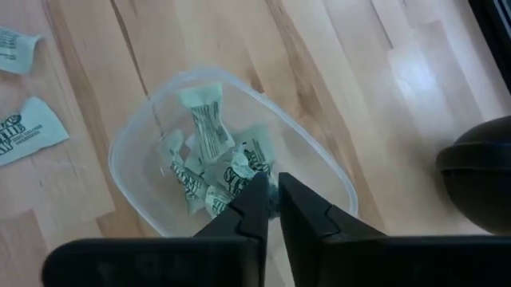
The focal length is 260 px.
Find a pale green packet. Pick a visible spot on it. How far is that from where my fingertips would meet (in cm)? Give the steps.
Where the fingertips would meet: pixel (279, 186), depth ≈ 10.9 cm
Pale green packet: pixel (33, 131), depth ≈ 16.1 cm
Forward = object depth - fingertip depth = 16.1 - 10.9 = 5.2 cm
Right of the fingertips ≈ -14.9 cm
Down from the fingertips ≈ -2.5 cm
Distance = √(forward² + right² + down²) = √(5.2² + (-14.9)² + (-2.5)²) = 16.0 cm
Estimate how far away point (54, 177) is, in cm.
16.6
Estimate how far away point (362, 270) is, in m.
0.045
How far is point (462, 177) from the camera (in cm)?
20.1
